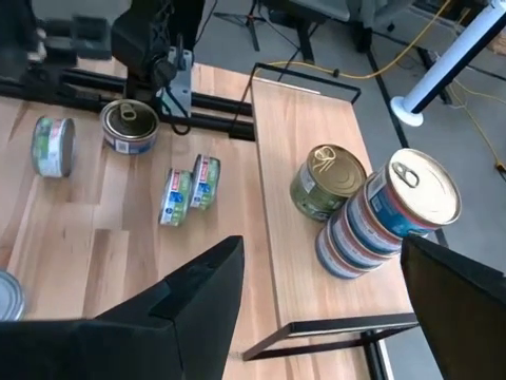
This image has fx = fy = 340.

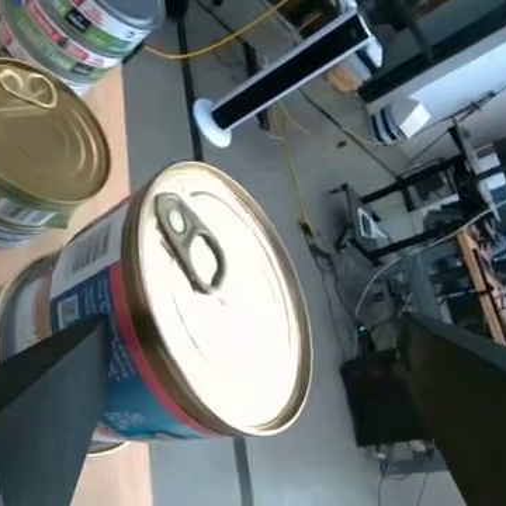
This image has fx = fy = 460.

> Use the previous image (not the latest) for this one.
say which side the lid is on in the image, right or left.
Right.
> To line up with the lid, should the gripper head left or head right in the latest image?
Left.
